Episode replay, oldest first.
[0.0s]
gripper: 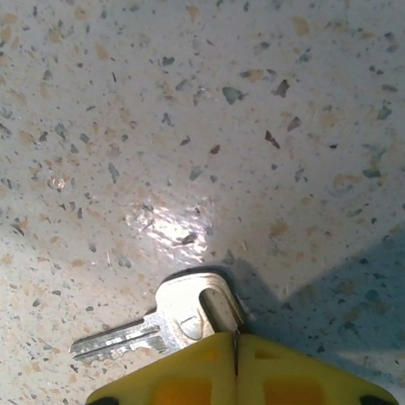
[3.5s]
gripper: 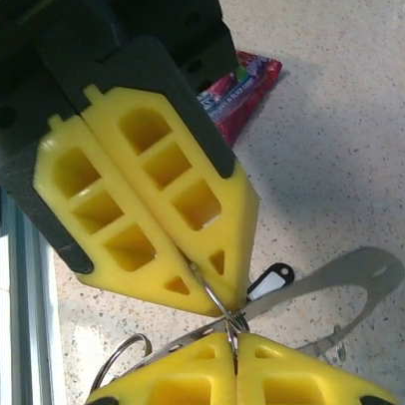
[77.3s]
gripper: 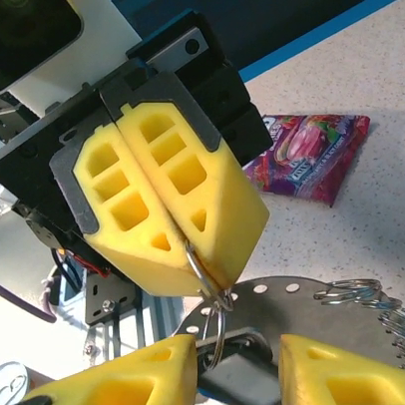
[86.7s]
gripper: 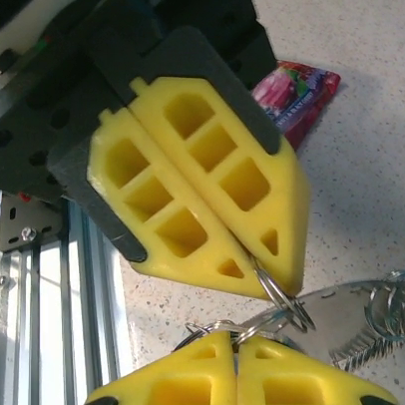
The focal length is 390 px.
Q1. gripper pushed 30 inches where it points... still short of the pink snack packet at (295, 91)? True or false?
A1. False

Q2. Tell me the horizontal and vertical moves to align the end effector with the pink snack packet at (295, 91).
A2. Right by 2.5 inches, up by 0.1 inches

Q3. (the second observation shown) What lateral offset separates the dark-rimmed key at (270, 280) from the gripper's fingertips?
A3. Right by 1.1 inches

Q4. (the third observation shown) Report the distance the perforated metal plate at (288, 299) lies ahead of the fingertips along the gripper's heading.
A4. 0.8 inches

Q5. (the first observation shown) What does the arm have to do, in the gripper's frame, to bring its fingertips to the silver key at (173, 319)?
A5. Left by 0.6 inches, up by 0.2 inches, forward by 0.3 inches

